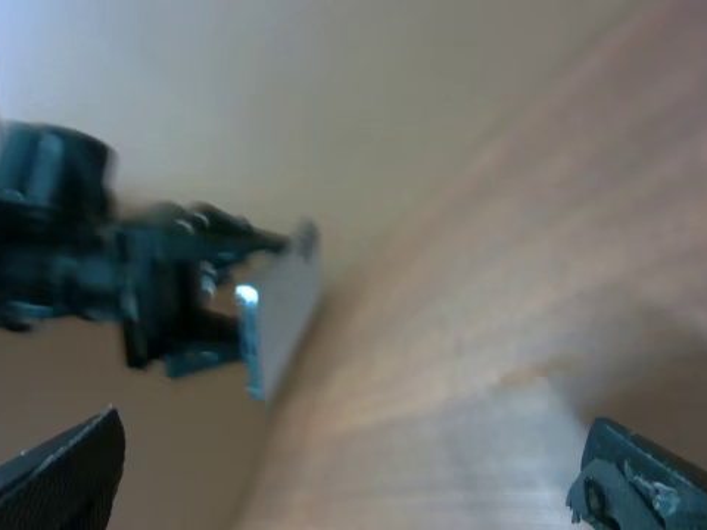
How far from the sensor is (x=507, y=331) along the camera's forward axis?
1.280ft

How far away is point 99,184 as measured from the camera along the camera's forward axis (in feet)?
1.14

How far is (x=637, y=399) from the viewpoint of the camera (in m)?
0.26

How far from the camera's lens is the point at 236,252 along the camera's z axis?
29.4 centimetres

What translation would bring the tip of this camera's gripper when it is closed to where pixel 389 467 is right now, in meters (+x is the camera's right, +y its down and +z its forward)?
(0.034, 0.159, 0.360)

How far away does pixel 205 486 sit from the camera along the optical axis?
0.88m

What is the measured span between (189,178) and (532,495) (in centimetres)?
83.5

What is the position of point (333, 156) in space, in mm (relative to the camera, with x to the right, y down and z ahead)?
(-32, -177, 779)

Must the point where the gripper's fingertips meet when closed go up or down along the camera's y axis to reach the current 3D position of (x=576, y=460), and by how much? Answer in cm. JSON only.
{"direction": "down", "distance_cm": 7.7}

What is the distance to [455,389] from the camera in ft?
1.37

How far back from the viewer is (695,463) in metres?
0.21

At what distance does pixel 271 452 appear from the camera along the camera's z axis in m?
0.84

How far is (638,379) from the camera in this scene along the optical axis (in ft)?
0.85

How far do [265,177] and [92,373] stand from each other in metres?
0.48

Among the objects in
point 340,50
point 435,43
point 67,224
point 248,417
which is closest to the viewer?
point 67,224

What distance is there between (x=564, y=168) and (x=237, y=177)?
2.025 feet

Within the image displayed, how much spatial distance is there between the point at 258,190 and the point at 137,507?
1.958 feet

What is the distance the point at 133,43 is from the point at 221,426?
68.9 cm

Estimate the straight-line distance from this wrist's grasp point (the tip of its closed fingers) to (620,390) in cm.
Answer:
23.3

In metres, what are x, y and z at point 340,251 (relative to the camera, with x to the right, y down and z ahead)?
(-0.025, -0.029, 0.977)

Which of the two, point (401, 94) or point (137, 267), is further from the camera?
point (401, 94)

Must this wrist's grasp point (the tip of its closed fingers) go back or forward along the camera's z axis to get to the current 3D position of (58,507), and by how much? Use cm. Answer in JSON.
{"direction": "back", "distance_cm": 1.9}

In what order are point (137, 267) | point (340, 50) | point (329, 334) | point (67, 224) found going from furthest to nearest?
1. point (329, 334)
2. point (340, 50)
3. point (67, 224)
4. point (137, 267)

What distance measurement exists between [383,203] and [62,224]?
0.58 metres

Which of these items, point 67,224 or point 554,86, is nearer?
point 67,224

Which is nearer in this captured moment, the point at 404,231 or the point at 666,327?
the point at 666,327

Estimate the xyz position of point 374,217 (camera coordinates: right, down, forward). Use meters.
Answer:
(0.039, -0.087, 0.867)
